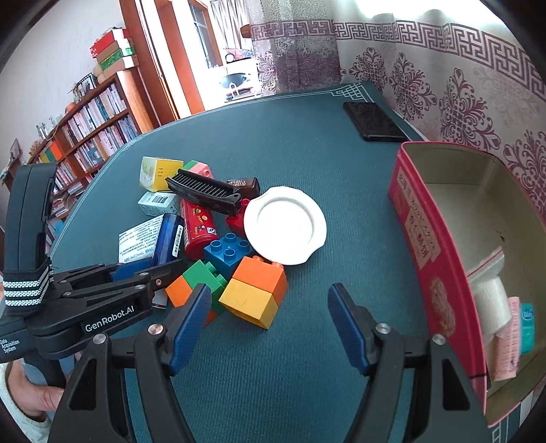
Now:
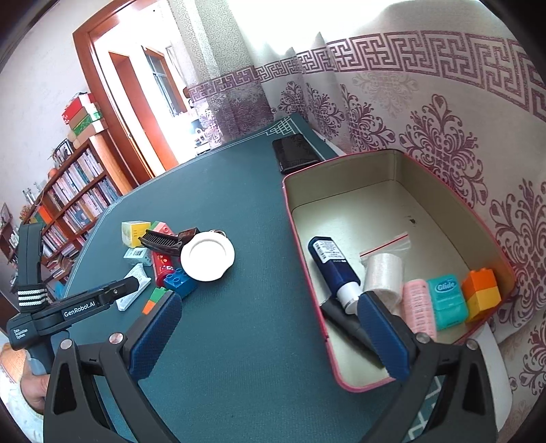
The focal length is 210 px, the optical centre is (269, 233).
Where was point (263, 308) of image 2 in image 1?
hidden
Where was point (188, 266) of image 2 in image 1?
[254, 236]
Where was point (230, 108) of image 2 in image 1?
[295, 56]
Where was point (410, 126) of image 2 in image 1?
[520, 142]
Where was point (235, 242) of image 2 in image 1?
hidden
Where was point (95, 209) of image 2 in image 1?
[110, 148]
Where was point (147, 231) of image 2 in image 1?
[181, 171]
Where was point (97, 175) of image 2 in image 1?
[119, 112]
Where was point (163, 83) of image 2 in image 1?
[202, 34]
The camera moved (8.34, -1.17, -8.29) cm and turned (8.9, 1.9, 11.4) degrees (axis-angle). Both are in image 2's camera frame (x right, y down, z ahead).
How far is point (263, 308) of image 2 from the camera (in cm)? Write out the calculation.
Same point in image 1: hidden, so can't triangulate
Estimated depth ≈ 21.0 cm
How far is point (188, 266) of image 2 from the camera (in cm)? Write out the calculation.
Same point in image 1: (254, 236)
Lens distortion: too large to triangulate
Estimated depth ≈ 23.4 cm
